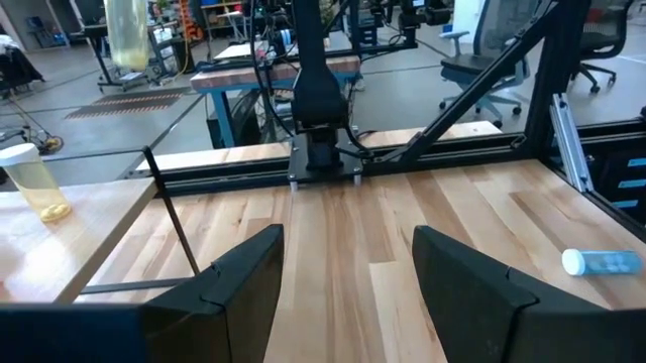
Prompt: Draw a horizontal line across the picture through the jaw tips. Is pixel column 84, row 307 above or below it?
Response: Below

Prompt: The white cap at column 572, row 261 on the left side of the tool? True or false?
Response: False

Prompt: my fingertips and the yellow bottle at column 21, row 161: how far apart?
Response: 285 millimeters

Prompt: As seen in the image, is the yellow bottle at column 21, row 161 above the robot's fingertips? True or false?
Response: True

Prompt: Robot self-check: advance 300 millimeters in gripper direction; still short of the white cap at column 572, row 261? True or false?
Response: False

